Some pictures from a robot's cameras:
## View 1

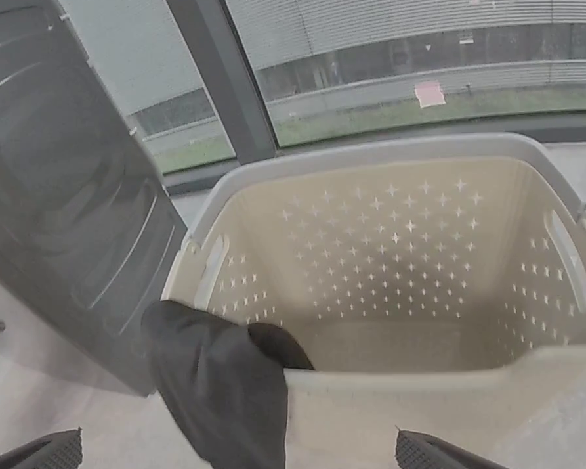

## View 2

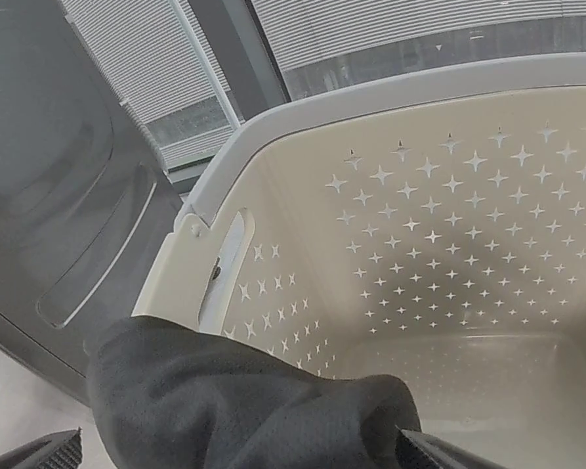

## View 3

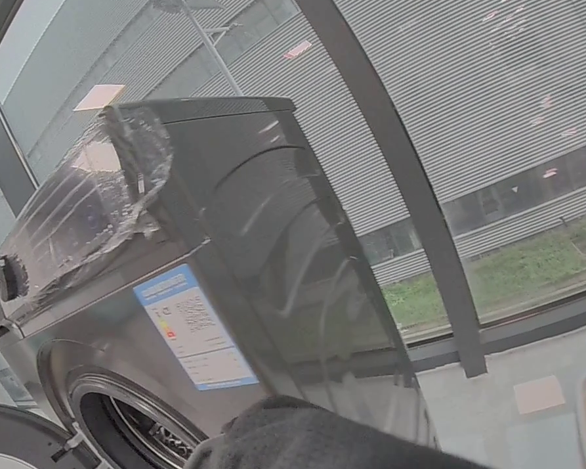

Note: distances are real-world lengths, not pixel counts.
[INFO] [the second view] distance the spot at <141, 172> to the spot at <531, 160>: 48.9cm
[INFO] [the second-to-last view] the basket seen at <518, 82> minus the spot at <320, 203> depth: -9.5cm
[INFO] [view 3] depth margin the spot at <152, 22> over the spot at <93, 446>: 46.3cm
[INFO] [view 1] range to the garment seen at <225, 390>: 22.4cm
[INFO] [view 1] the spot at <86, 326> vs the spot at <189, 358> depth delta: 22.4cm
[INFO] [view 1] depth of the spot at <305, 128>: 100.0cm
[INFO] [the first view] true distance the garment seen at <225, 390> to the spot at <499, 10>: 96.6cm
